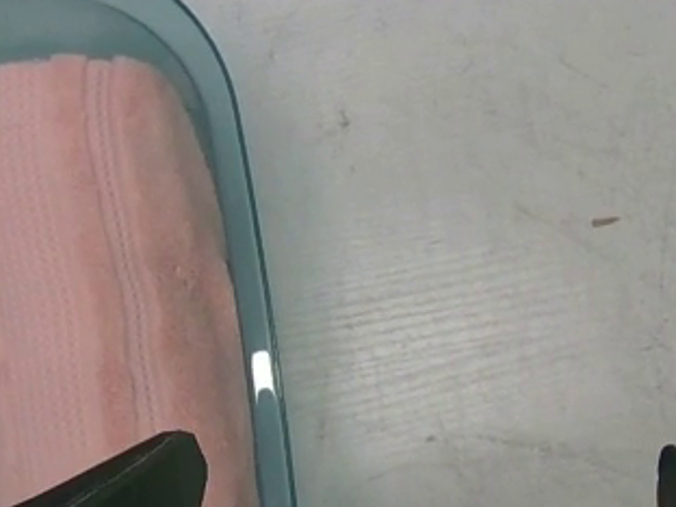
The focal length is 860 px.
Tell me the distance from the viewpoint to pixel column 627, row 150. 0.376m
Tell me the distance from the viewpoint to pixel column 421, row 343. 0.372m
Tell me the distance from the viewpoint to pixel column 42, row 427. 0.298m
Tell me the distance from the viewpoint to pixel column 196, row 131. 0.345m
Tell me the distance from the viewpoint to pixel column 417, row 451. 0.364m
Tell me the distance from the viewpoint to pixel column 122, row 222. 0.318m
